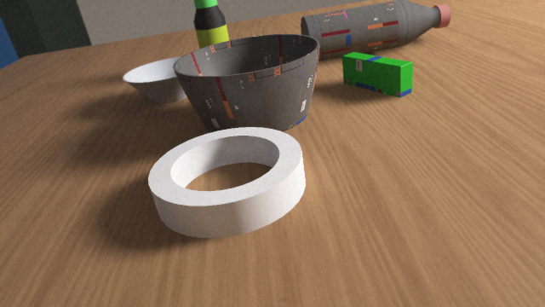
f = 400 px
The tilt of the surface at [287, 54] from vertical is 13 degrees.
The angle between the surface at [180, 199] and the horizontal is 0 degrees.
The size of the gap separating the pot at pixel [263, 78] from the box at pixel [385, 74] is 5.2cm.
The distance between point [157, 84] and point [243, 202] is 25.7cm.
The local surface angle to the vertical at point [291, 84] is 13 degrees.
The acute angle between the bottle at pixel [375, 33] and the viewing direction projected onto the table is 87 degrees.
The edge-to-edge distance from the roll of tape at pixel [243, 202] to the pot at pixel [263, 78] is 1.8cm.
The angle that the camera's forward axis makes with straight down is 62 degrees.
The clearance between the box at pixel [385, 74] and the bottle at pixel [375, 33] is 7.0cm.
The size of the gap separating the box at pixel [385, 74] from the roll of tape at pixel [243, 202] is 14.8cm.
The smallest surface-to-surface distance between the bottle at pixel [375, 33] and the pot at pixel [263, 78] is 8.9cm.
